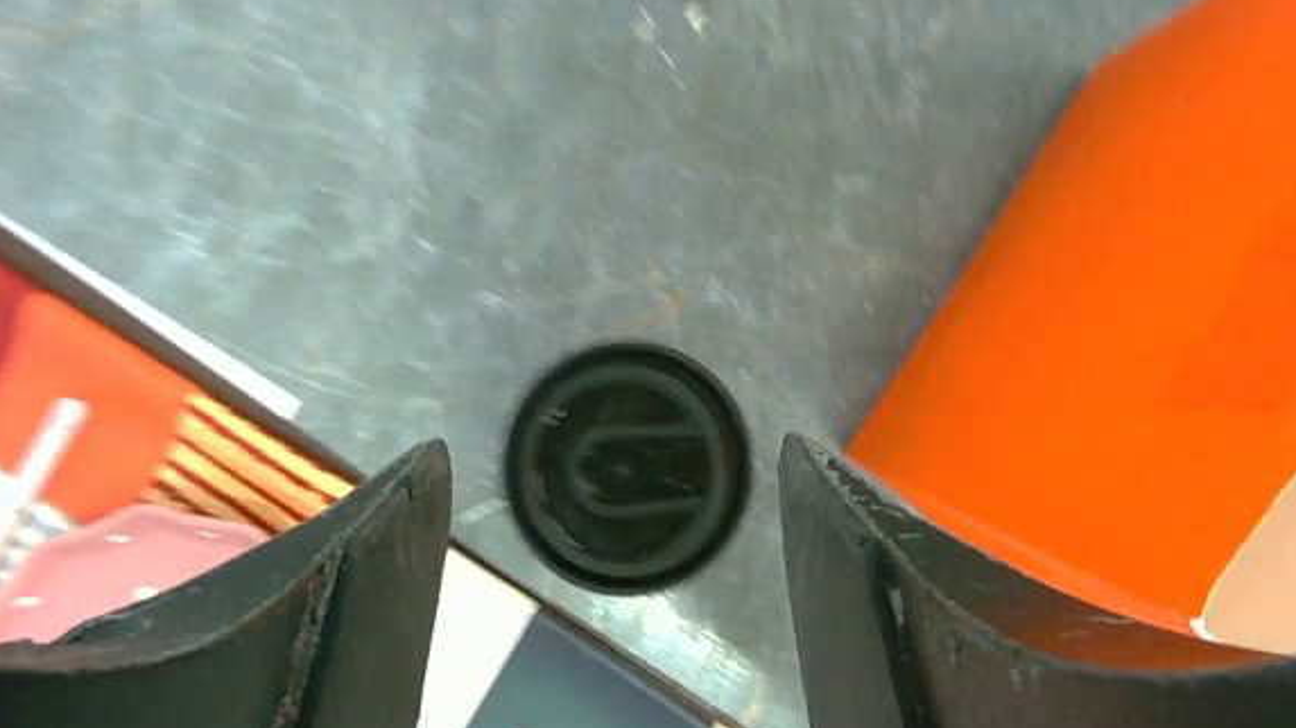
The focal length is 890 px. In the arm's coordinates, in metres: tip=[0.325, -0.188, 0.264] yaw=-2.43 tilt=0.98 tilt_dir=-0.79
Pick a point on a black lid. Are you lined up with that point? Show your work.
Black lid: pixel (627, 462)
Going straight down, the gripper lands at: (667, 446)
Gap right in the image ≈ -0.014 m
Gap up in the image ≈ -0.005 m
Image right, in the arm's axes = (cos(yaw), sin(yaw)) = (cos(-2.43), sin(-2.43)) = (-0.757, -0.653)
Image up, in the arm's axes = (-sin(yaw), cos(yaw)) = (0.653, -0.757)
Move = gap right × image right + gap up × image up = -0.014 × (-0.757, -0.653) + (-0.005) × (0.653, -0.757) = (0.007, 0.013) m
Goal = tip + move = (0.325, -0.188) + (0.007, 0.013) = (0.332, -0.175) m
Distance to move = √(0.007² + 0.013²) = 0.015 m
Lined up (within 0.02 m)? 0.015 < 0.02, so yes
